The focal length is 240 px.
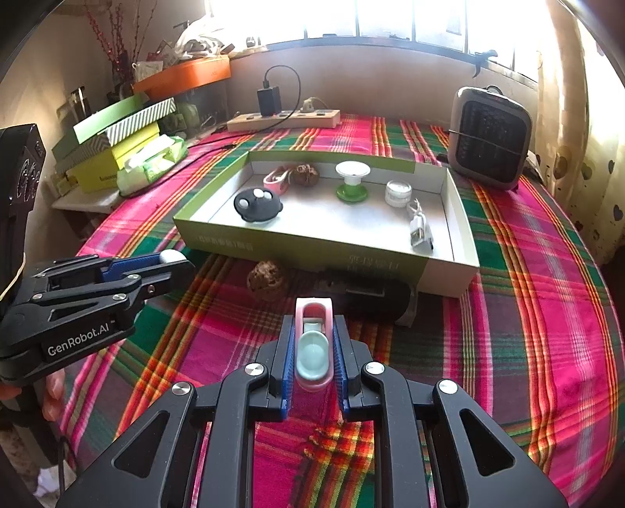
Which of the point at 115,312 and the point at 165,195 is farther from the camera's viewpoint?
the point at 165,195

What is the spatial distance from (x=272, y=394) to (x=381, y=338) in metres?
0.090

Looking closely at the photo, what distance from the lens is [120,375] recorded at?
0.124 meters

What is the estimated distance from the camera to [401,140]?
37.5cm

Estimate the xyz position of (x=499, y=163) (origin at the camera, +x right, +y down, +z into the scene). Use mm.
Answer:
(249, -129, 224)

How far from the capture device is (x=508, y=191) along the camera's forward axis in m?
0.253

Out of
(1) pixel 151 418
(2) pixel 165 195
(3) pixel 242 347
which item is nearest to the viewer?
(1) pixel 151 418

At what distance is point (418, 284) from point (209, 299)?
0.152 meters

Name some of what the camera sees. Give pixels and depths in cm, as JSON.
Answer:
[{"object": "power strip", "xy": [283, 117], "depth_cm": 43.7}, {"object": "box", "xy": [313, 244], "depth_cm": 15.5}, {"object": "loose walnut", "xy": [268, 280], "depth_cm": 14.7}, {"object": "small heater", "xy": [488, 137], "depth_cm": 21.3}, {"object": "black cylinder", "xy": [367, 299], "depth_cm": 13.8}]

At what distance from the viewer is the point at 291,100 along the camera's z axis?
0.549 metres

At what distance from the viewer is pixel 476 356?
12.2cm

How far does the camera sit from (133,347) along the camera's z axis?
0.467 ft

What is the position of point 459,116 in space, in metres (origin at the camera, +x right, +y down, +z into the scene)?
(0.194, -0.189, 0.225)

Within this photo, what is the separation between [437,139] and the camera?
390 millimetres

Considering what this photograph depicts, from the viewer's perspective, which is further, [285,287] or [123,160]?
[123,160]

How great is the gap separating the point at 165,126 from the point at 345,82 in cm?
50.6

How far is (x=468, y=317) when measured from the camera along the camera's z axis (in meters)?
0.142

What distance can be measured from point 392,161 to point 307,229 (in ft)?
0.399
